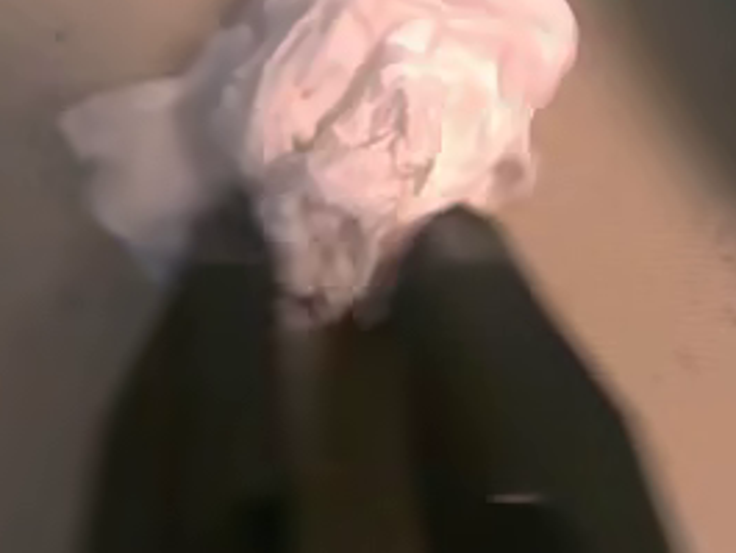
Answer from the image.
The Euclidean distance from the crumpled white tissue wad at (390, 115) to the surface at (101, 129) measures 4.1 cm.
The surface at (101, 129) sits 12.5 cm from the camera.
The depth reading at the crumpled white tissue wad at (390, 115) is 10.1 cm.
